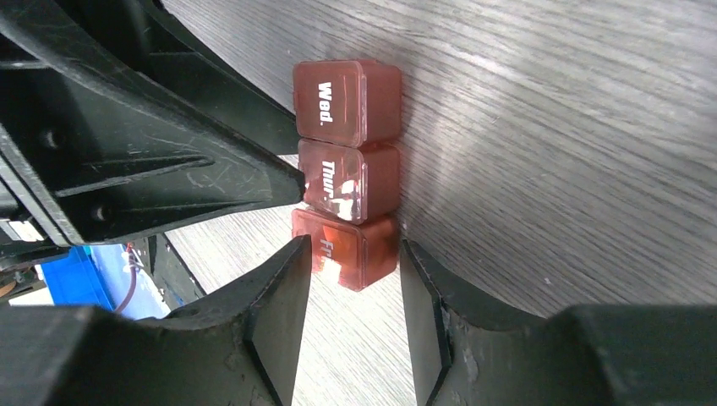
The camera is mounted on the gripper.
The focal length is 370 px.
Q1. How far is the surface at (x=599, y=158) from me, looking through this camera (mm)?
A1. I'd estimate 97 millimeters.

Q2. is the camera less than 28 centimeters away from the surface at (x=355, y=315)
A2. yes

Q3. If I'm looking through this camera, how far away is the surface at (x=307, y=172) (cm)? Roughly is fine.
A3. That's 15 centimeters.

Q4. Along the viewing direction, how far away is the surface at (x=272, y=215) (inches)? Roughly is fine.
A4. It's roughly 9 inches from the lens.

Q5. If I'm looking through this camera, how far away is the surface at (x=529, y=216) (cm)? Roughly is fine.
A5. It's roughly 11 centimeters from the lens.

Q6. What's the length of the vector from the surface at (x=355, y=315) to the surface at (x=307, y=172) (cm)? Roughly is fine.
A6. It comes to 8 centimeters.

